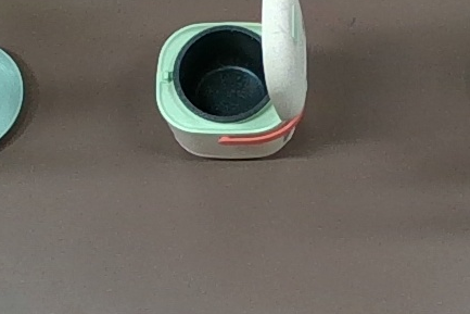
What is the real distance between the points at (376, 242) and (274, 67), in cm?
39.0
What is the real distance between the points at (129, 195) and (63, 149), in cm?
13.4
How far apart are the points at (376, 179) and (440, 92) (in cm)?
17.9
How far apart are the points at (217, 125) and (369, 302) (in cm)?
34.3
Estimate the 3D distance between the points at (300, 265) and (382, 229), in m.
0.14
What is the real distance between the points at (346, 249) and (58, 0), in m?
0.64
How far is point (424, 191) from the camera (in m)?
1.09
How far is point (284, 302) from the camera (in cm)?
103.6
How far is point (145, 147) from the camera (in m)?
1.13
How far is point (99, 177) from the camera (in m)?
1.11
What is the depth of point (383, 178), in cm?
110.0
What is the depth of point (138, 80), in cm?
116.8
